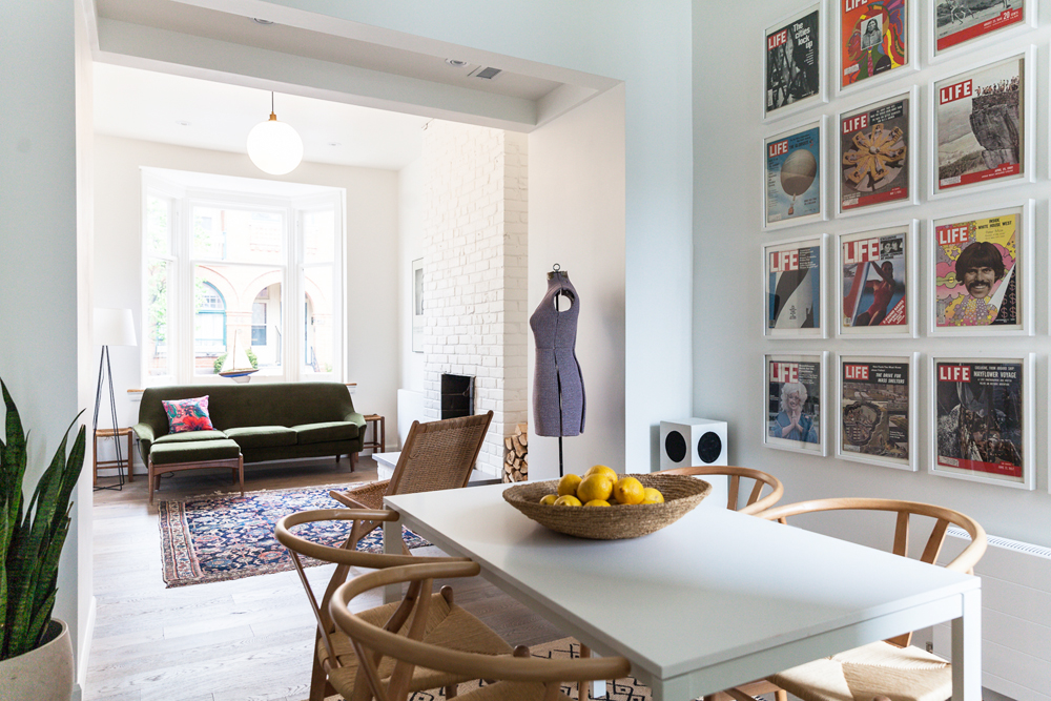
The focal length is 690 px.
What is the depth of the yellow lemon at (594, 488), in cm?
142.9
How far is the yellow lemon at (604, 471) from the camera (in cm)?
148.8
